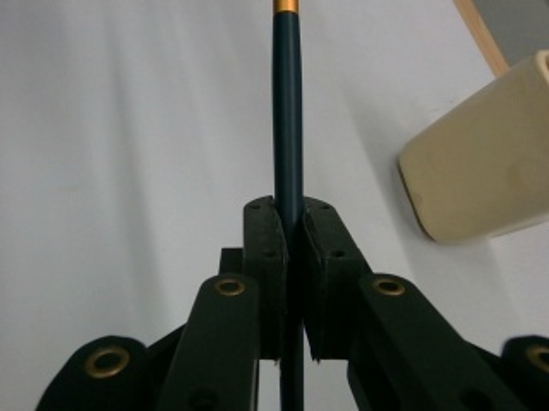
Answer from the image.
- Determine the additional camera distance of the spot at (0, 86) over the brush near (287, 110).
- 94 mm
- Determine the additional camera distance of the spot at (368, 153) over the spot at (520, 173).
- 73 mm
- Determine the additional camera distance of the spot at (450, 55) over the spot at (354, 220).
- 148 mm
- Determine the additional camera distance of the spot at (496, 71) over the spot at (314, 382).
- 289 mm
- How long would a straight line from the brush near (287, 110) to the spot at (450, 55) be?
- 384 mm
